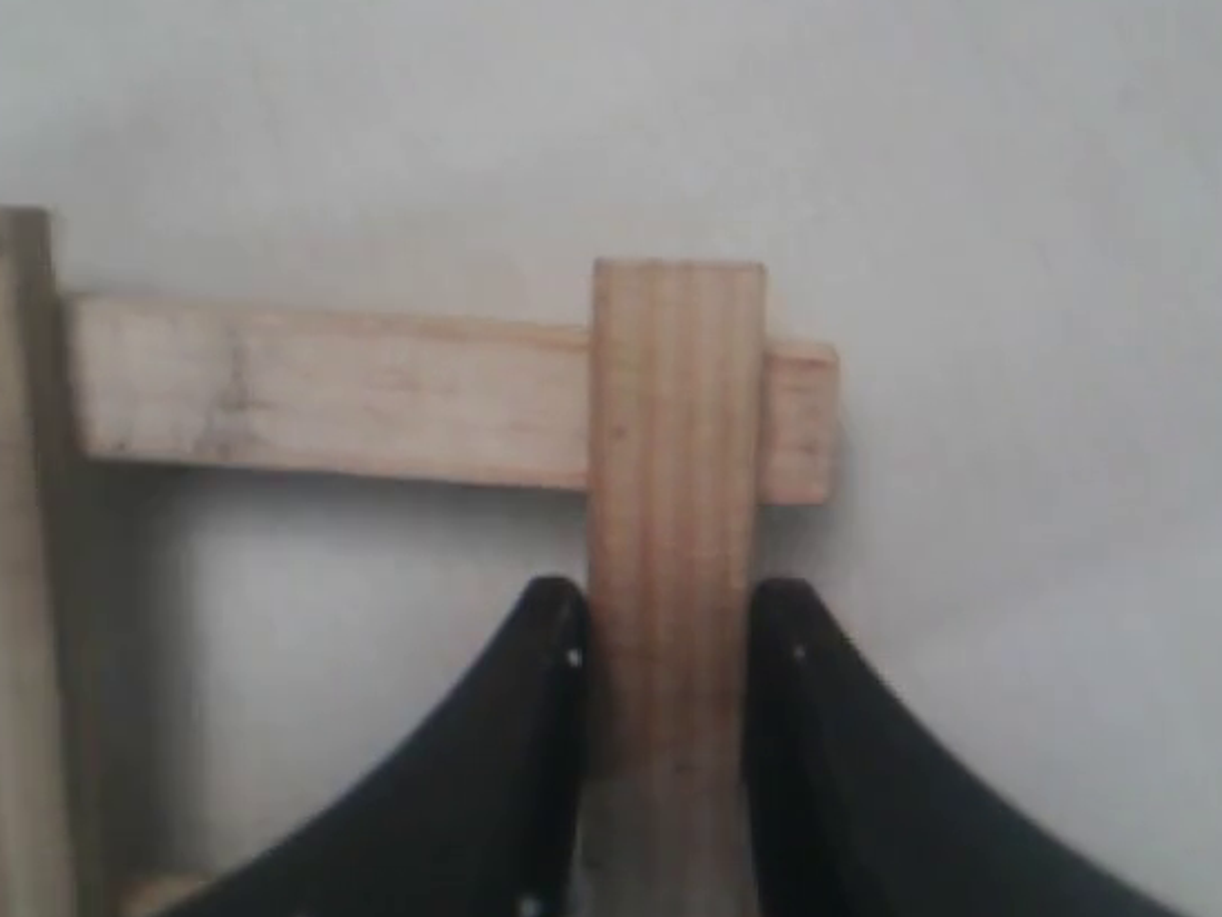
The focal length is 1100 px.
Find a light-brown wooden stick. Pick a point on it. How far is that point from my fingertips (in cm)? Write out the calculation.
Where the fingertips would meet: at (672, 663), depth ≈ 12.0 cm
Light-brown wooden stick: at (676, 333), depth ≈ 10.3 cm
Forward = object depth − fingertip depth = 10.3 − 12.0 = -1.7 cm
Right of the fingertips ≈ 0.1 cm
Down from the fingertips ≈ -3.5 cm
Distance = √(forward² + right² + down²) = √((-1.7)² + 0.1² + (-3.5)²) = 3.9 cm
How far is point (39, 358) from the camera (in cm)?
10.5
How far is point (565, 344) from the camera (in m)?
0.109
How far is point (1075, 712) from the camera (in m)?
0.147
